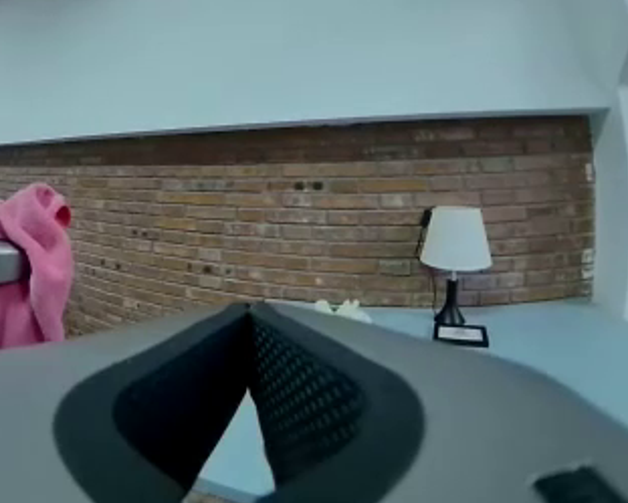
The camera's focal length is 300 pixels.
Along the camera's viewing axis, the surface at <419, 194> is 105.6 centimetres out.
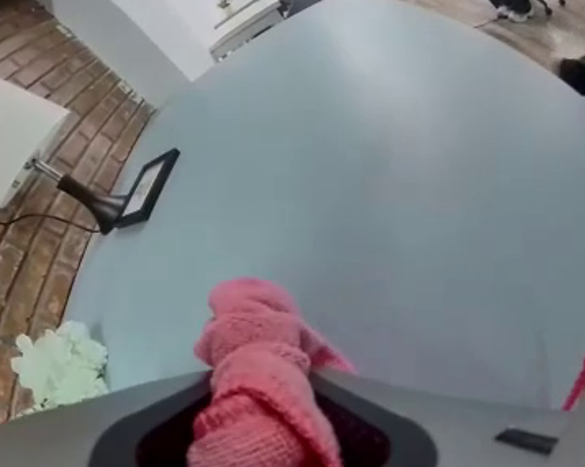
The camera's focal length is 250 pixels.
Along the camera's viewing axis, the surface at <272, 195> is 23.3 centimetres out.
